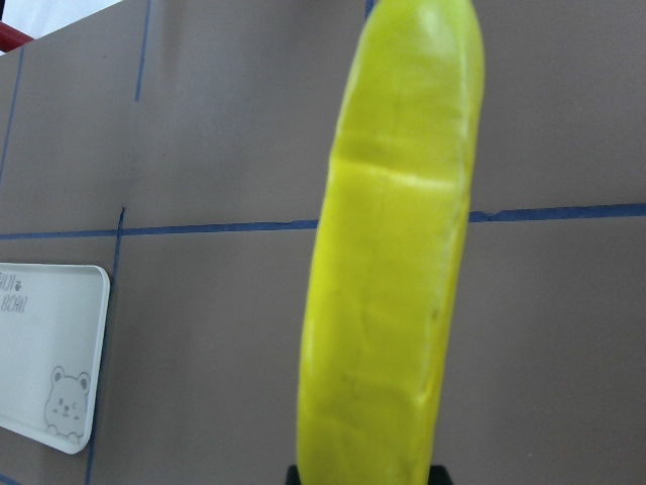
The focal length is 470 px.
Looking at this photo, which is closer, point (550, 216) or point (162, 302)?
point (550, 216)

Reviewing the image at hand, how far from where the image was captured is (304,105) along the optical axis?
55.2cm

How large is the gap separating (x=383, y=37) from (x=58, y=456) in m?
0.785

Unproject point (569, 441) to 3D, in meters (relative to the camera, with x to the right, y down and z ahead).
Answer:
(0.191, 0.155, 0.361)

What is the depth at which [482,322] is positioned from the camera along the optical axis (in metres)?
0.409

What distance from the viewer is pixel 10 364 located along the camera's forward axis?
2.587 feet

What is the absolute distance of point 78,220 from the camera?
75.7 cm

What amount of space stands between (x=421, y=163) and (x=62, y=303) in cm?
76.7

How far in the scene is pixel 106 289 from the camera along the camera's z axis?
678 millimetres

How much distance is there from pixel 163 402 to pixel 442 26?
1.927ft

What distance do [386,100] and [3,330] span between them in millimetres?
926

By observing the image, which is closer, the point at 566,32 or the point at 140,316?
the point at 566,32

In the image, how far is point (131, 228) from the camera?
2.236ft

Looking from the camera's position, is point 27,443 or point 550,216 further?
point 27,443

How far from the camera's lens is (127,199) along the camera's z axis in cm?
69.8

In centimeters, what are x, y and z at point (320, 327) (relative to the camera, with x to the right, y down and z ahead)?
(-0.1, 2.4, 12.7)

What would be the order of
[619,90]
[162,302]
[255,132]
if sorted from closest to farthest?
[619,90]
[255,132]
[162,302]

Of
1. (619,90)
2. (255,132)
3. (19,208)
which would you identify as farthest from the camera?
(19,208)

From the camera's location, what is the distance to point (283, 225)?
539 mm

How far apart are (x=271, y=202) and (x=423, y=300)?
0.447 m

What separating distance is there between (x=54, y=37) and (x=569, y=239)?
0.973 metres

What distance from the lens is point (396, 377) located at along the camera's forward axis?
12.0 cm

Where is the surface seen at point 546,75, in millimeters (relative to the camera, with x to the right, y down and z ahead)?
(198, -148, 415)
